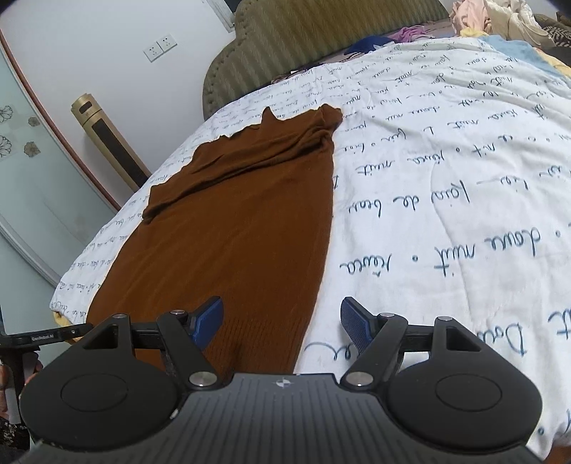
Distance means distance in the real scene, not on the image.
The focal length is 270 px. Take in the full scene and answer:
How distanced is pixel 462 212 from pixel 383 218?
0.238 feet

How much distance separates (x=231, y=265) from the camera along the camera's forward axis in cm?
27.6

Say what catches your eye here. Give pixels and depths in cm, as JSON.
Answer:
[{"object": "gold tower appliance", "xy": [106, 142], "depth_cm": 99.9}]

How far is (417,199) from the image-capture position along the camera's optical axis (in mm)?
227

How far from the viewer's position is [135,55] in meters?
1.022

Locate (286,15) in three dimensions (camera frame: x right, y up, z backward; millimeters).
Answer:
(3, 1292, -1147)

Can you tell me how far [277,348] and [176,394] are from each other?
0.495ft

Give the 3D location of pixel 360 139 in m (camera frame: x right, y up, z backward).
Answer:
(0.104, 0.140, -0.346)

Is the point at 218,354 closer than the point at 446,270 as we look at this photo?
No

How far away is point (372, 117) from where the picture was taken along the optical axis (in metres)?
0.370

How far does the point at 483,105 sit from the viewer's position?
10.45 inches

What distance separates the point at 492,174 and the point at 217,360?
0.300m

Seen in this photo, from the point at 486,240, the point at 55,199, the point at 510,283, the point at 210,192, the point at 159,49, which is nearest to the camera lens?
the point at 510,283

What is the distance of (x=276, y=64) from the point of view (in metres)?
1.296

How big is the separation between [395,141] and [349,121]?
0.417ft

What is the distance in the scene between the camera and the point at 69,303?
41.6 centimetres

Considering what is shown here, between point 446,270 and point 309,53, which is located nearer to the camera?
point 446,270

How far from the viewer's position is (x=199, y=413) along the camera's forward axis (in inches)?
1.74
